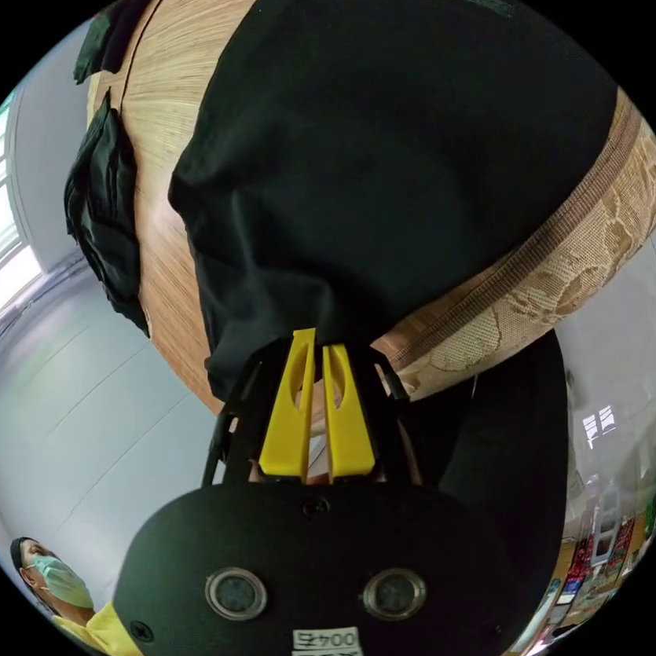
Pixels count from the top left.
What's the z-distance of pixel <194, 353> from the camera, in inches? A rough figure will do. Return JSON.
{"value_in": 23}
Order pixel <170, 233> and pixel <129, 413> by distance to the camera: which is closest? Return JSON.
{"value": "pixel <170, 233>"}
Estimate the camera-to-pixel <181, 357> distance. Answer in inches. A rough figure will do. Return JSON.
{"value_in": 29}
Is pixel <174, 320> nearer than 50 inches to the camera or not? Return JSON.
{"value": true}
